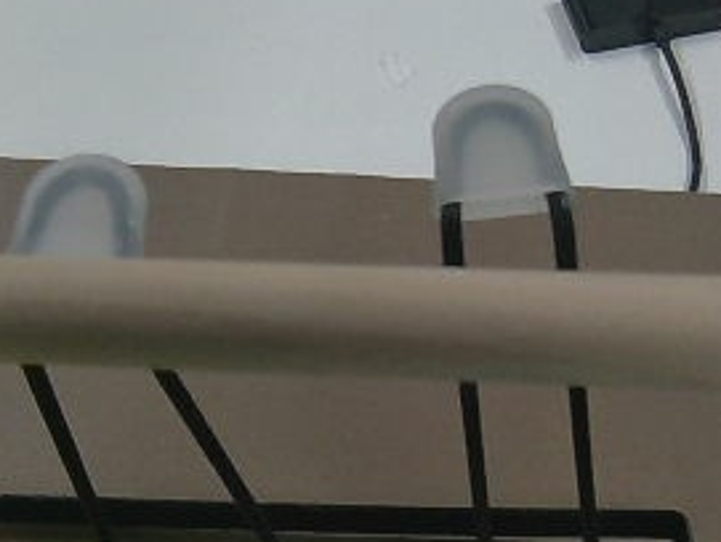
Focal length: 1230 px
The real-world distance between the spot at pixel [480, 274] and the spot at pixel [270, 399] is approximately 21.5 cm.
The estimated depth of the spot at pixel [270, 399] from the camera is 35.6 cm.
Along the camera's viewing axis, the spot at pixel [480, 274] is 14.8 cm out.
